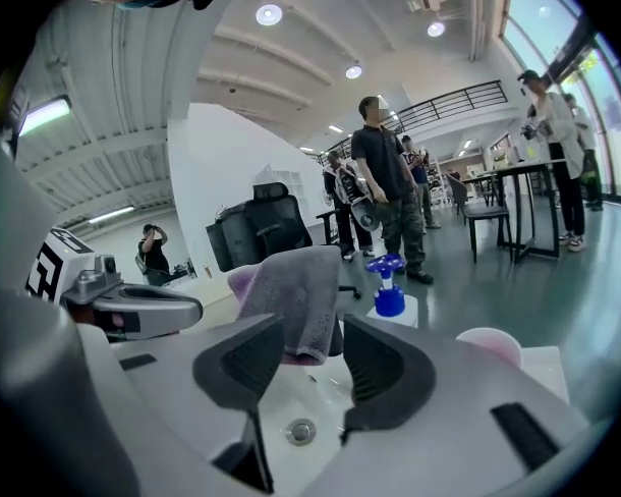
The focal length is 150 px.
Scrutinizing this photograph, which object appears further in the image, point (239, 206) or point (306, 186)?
point (306, 186)

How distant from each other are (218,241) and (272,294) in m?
1.897

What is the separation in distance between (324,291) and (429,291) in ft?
3.904

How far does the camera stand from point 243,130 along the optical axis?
2550 mm

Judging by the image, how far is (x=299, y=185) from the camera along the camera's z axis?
10.861ft

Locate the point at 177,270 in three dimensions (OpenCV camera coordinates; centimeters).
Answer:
(-225.2, 39.1, 213.4)

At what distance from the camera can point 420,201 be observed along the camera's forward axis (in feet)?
6.952

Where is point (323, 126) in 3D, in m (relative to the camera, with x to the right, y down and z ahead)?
(0.536, -5.305, 5.578)

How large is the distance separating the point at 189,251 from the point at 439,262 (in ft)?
8.357

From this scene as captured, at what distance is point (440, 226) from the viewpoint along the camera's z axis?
219.9 centimetres

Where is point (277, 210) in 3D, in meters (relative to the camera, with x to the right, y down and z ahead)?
(-0.303, -0.347, 1.356)

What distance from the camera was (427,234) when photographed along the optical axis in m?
2.118

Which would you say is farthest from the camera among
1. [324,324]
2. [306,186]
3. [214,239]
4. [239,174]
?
[306,186]

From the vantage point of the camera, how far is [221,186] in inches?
89.05

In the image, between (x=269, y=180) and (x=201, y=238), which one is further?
(x=269, y=180)

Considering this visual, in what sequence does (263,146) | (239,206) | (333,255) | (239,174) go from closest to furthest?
1. (333,255)
2. (239,206)
3. (239,174)
4. (263,146)

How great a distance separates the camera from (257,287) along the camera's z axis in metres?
0.150

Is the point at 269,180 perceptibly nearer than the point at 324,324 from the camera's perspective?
No

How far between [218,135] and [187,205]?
183.2cm

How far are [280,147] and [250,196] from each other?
5.103ft

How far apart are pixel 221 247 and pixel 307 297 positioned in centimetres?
190.3

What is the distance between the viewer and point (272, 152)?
119.14 inches

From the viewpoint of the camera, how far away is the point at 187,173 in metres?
1.338
